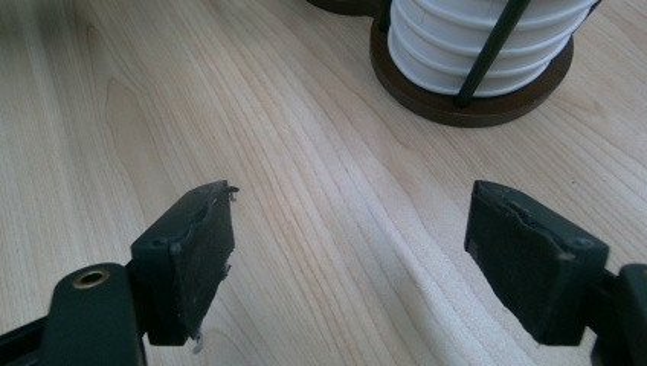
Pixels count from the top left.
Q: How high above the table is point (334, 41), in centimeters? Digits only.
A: 0.0
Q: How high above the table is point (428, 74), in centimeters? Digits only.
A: 2.3
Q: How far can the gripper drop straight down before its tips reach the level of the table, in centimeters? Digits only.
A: 5.2
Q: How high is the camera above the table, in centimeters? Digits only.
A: 15.9
